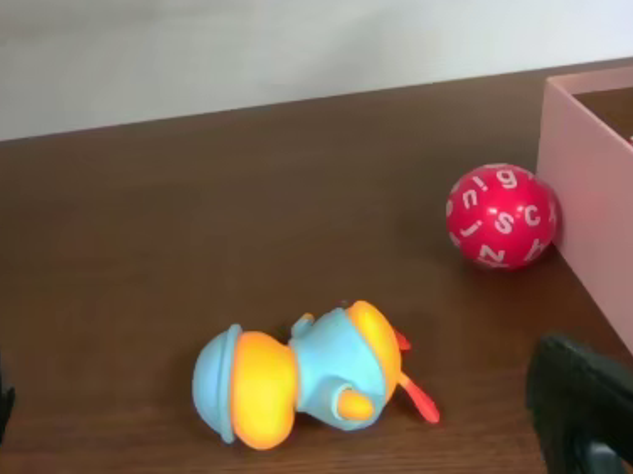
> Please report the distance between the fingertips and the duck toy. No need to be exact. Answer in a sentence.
The duck toy is 167 mm away.
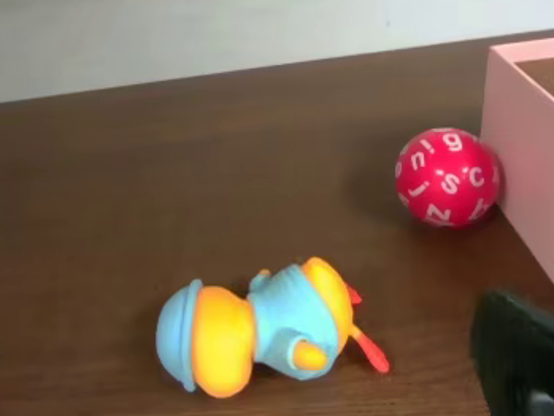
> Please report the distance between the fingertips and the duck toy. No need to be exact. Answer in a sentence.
The duck toy is 166 mm away.
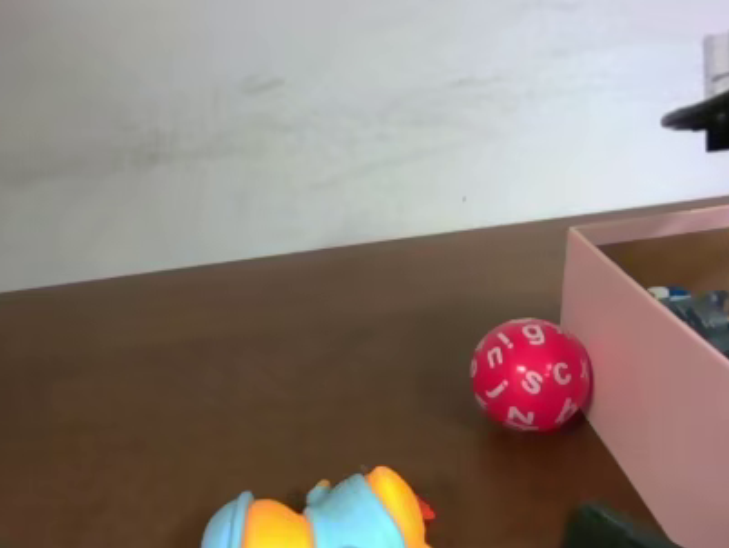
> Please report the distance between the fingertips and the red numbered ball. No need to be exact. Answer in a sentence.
The red numbered ball is 260 mm away.
